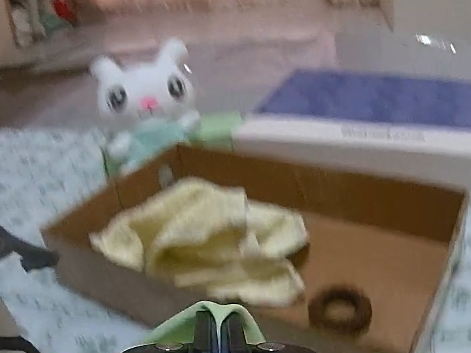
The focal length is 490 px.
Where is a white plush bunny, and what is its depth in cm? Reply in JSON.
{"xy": [149, 98], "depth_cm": 57.5}
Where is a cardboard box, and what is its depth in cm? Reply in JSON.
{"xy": [436, 131], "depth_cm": 52.1}
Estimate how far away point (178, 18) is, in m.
1.927
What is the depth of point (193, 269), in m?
0.426
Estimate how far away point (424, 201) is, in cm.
42.9
